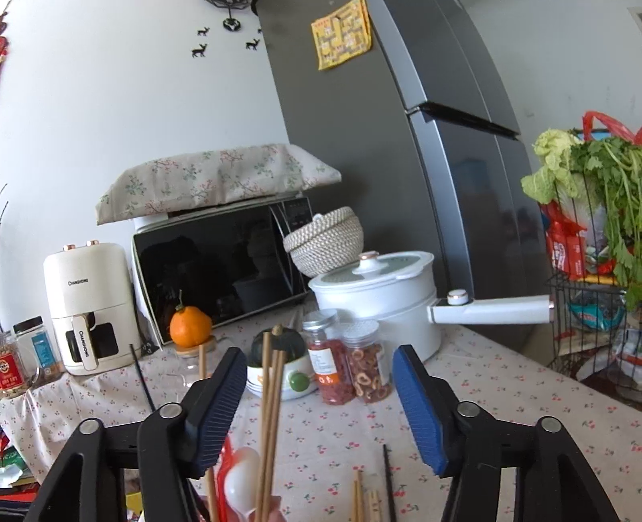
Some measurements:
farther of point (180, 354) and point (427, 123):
point (427, 123)
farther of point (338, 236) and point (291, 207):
point (291, 207)
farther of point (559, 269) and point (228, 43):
point (228, 43)
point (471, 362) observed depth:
434 mm
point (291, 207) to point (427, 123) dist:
397 mm
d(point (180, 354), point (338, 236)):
372 mm
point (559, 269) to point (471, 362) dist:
232 mm
